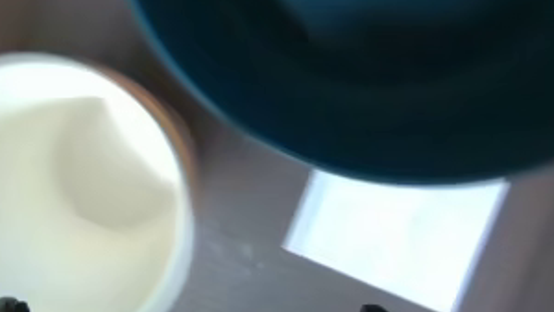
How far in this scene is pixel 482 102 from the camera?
0.20 metres

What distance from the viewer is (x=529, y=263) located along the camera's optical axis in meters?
0.26

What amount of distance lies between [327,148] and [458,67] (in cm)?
7.6

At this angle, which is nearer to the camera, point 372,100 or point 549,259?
point 372,100

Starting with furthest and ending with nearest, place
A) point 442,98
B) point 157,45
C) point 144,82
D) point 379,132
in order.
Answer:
point 144,82 → point 442,98 → point 379,132 → point 157,45

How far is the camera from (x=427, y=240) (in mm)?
254

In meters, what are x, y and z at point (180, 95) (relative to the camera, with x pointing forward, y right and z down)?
(0.252, -0.042, -0.026)

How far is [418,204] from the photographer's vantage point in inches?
9.96

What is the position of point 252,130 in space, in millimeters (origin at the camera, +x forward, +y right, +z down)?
(155, -7, -7)

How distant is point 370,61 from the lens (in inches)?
8.64

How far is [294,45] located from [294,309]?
11.2 cm

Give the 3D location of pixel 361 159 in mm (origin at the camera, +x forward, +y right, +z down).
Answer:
(164, 21, 1)

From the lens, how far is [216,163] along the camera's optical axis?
0.25 m

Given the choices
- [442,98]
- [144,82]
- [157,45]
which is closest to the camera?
[157,45]

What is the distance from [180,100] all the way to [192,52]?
0.09 m

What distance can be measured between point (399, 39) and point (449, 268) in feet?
0.32

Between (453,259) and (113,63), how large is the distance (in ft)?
0.53

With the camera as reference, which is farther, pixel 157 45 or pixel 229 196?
pixel 229 196

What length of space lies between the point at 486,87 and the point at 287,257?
10.4 centimetres

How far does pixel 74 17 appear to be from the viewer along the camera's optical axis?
25.0cm

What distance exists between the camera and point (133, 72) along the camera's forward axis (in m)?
0.25

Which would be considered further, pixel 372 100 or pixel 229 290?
pixel 229 290

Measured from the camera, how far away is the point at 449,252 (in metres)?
0.25
